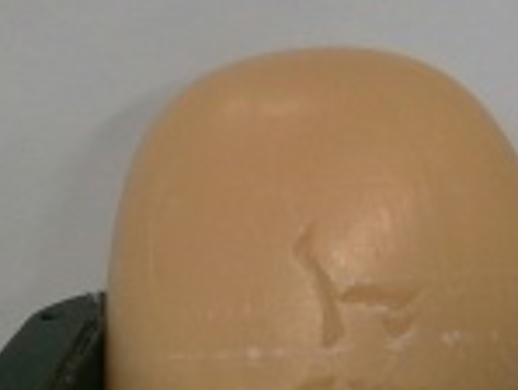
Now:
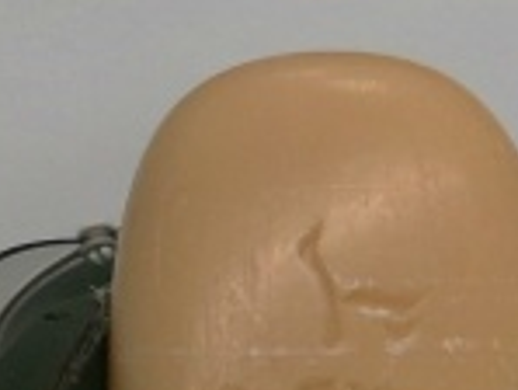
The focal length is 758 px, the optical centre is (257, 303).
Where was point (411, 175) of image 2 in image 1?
moved
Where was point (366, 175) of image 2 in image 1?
moved
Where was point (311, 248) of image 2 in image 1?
moved
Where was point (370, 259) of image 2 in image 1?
moved
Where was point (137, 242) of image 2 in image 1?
moved
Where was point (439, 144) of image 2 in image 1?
moved
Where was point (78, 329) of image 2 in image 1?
on the gripper
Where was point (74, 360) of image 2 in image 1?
on the gripper
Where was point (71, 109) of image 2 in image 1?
out of view
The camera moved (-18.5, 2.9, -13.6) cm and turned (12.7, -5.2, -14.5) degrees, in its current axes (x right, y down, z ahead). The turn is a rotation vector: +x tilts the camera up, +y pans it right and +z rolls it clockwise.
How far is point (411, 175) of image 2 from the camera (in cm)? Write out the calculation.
Match in image 1: it moved, so can't triangulate
Depth by eye: about 8.3 cm
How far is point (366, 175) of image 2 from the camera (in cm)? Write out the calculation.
Match in image 1: it moved, so can't triangulate
Depth by eye: about 8.3 cm
